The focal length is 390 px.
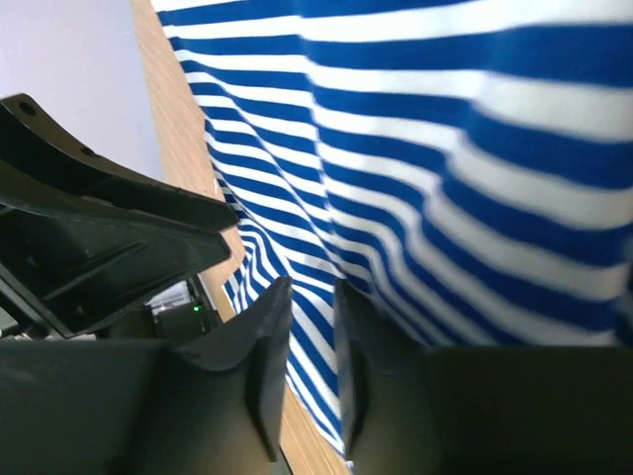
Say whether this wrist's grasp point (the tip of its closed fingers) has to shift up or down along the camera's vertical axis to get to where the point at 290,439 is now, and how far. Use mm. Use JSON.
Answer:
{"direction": "down", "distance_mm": 156}

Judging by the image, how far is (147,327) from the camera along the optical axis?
49.1cm

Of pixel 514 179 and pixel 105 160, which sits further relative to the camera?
pixel 105 160

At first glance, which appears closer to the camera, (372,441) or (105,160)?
(372,441)

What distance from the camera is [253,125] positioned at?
0.151m

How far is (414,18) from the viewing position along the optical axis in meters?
0.079

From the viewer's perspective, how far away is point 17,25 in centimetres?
51.3

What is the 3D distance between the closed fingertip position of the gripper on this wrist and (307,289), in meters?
0.011

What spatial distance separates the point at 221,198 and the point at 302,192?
20.2cm

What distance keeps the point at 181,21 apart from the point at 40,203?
91mm

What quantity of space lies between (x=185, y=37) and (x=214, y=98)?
0.026 metres

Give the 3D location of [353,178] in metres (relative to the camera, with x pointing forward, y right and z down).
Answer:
(0.112, 0.010, -0.017)

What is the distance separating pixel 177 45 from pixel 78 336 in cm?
13.9

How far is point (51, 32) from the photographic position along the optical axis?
0.533 m

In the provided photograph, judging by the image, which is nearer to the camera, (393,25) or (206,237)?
(393,25)

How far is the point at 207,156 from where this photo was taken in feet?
1.090

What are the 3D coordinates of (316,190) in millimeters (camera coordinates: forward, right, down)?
(131, -1, -16)

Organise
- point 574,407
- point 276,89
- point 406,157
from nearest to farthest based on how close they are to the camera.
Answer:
point 574,407 → point 406,157 → point 276,89

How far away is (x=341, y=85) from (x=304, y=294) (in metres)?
0.089

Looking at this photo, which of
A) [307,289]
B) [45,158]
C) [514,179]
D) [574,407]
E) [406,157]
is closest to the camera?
[574,407]

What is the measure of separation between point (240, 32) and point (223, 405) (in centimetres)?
11.7

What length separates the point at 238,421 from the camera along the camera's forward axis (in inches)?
3.19

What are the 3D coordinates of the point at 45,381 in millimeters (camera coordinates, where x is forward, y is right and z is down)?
(32, -23, 12)

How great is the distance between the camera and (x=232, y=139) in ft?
0.565

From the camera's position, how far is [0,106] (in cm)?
17.5

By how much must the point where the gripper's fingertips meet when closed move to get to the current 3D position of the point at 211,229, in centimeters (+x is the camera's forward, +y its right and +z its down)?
(6.1, -5.5, -2.2)

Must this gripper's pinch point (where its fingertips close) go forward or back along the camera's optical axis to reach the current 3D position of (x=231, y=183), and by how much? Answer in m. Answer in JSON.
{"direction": "forward", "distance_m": 0.040}
